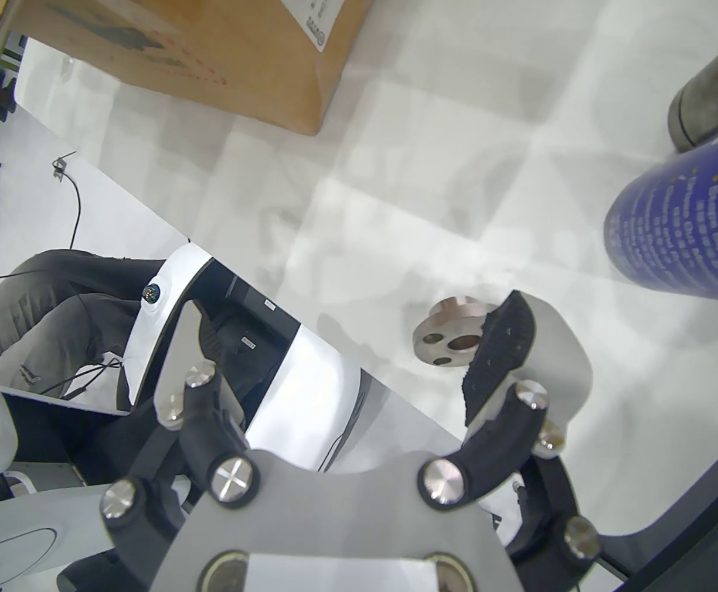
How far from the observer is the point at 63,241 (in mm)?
1387

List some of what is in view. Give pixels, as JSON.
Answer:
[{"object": "flange", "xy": [448, 337]}, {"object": "blue can", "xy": [671, 222]}, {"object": "grey cylinder", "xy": [703, 105]}]

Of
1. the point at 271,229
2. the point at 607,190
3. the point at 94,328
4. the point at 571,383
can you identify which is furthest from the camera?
the point at 94,328

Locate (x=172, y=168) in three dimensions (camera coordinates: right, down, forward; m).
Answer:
(-0.186, -0.126, 0.263)

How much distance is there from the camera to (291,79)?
0.512ft

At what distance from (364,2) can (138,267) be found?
2.916ft

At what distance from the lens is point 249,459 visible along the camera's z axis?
0.06 m

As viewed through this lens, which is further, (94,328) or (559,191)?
(94,328)

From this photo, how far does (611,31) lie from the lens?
133mm

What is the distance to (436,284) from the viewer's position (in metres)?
0.18

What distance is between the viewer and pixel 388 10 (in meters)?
0.18

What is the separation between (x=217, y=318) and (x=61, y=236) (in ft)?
5.02

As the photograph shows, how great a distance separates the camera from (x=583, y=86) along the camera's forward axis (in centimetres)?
14.2

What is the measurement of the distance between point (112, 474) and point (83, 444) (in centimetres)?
10.0

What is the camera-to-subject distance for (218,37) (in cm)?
11.4

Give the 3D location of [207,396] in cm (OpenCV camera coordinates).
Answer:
(-4.3, 2.9, 7.7)

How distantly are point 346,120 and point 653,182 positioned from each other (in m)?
0.18

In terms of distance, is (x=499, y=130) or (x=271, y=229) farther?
(x=271, y=229)
